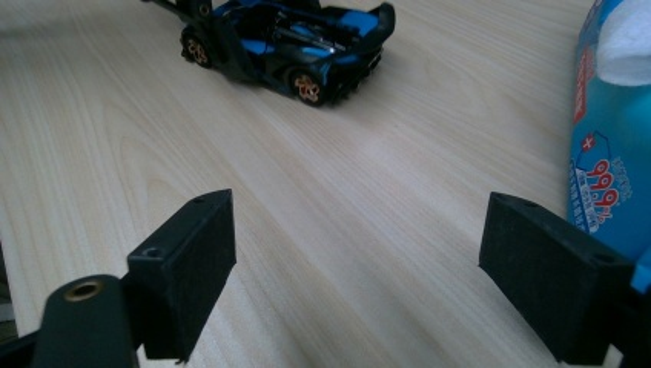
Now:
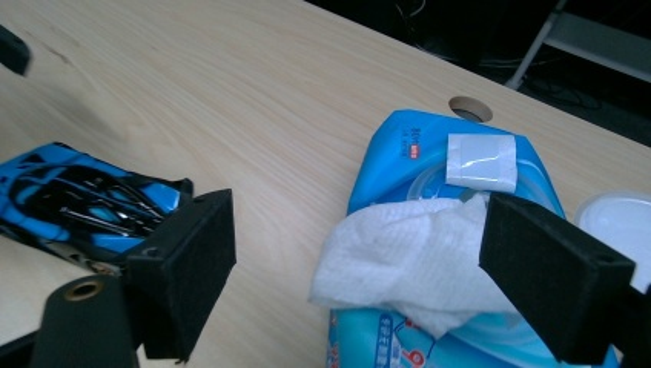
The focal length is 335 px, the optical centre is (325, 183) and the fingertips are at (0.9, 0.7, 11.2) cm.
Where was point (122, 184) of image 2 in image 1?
[319, 11]
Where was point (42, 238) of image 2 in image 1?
[252, 54]
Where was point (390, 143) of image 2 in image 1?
out of view
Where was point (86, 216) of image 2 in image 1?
[291, 34]
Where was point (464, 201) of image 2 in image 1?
out of view
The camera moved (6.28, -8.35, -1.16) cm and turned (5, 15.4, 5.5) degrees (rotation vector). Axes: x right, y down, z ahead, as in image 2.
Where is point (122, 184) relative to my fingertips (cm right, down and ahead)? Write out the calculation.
In image 1: (319, 11)
Lens distortion: small
Corrected for the turn = (319, 11) rotated by (-5, -15.4, -5.5) degrees = (213, 45)
Shift in y = 45 − 184 = -139 px
Pixels from centre = 45 − 183 = -138 px
Depth = (focal length × move down − pixels from centre × move ahead) ÷ shift = (335 × (-8.35) − (-138) × (-1.16)) ÷ (-139) = (-2797.25 − 160.08) ÷ (-139) = -2957.33 ÷ (-139) = 21.3 cm
Right of the camera = (x − centre x) × depth ÷ focal length = (122 − 325) × 21.3 ÷ 335 = -12.9 cm
Down from the camera = (y − centre y) × depth ÷ focal length = (184 − 183) × 21.3 ÷ 335 = 0.1 cm
From the fingertips = (right, down, depth) − fingertips = (-12.9, 0.1, 21.3) − (0.9, 0.7, 11.2) = (-13.8, -0.6, 10.1) cm
Between the fingers? no
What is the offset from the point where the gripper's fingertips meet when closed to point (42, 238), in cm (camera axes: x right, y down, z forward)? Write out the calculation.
In image 1: (252, 54)
Lens distortion: small
Corrected for the turn = (252, 54) rotated by (-5, -15.4, -5.5) degrees = (141, 88)
Shift in y = 88 − 238 = -150 px
Pixels from centre = 88 − 183 = -95 px
Depth = (focal length × move down − pixels from centre × move ahead) ÷ shift = (335 × (-8.35) − (-95) × (-1.16)) ÷ (-150) = (-2797.25 − 110.2) ÷ (-150) = -2907.45 ÷ (-150) = 19.4 cm
Right of the camera ≈ -16.6 cm
Down from the camera ≈ 3.2 cm
From the fingertips = (right, down, depth) − fingertips = (-16.6, 3.2, 19.4) − (0.9, 0.7, 11.2) = (-17.5, 2.5, 8.2) cm
Between the fingers? no
